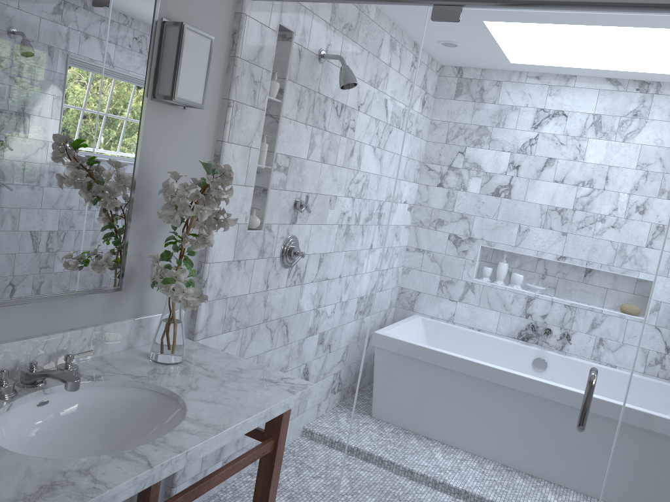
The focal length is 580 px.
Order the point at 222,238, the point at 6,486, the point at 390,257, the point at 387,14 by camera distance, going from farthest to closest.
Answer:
1. the point at 387,14
2. the point at 390,257
3. the point at 222,238
4. the point at 6,486

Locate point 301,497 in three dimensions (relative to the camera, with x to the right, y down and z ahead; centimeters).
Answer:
(-25, 181, 427)

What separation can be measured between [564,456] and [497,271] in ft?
6.52

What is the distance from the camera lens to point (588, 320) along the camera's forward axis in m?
5.42

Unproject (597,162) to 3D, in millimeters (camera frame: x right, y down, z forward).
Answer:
(2726, -920, 6020)

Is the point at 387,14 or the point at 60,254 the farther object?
the point at 387,14

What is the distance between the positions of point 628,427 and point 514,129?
11.1 feet

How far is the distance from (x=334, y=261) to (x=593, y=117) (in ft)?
10.7

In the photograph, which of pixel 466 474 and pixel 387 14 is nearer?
pixel 466 474

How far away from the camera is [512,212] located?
6.06 meters

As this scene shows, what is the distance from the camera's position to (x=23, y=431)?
157cm

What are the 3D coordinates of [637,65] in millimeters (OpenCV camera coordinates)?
(3179, -1956, 6096)

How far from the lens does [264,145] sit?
5591 millimetres

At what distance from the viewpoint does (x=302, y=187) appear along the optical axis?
5.51m

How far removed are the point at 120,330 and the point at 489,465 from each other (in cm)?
344

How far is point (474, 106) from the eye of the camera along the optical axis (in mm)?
6694

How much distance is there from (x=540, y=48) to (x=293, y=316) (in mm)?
4153

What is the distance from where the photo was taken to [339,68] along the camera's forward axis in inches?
239

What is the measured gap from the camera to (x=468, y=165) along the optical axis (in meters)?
6.45

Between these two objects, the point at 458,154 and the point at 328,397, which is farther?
the point at 458,154

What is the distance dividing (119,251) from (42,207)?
33 cm

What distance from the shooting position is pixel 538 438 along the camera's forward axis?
4503mm

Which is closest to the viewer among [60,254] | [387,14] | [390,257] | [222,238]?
[60,254]
